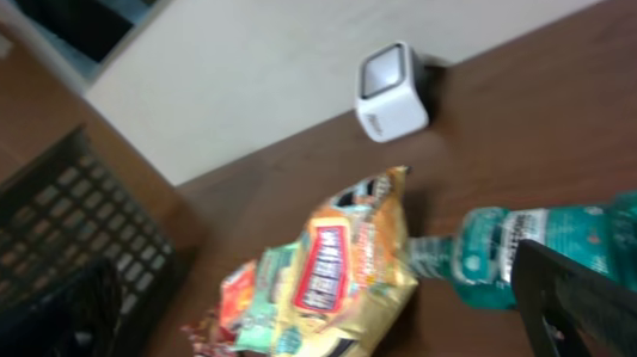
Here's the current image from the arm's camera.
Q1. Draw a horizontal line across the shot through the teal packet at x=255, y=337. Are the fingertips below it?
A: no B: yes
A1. A

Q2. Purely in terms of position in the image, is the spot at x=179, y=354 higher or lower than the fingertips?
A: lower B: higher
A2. A

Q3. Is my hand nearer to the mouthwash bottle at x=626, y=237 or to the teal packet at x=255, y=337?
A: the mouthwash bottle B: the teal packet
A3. A

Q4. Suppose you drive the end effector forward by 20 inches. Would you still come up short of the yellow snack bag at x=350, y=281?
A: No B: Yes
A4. A

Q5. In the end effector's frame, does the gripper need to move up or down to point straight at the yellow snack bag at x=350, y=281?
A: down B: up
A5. A

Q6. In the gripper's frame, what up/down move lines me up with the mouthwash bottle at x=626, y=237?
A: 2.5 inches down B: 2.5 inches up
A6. A

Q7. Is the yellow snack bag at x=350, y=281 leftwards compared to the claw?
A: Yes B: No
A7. B

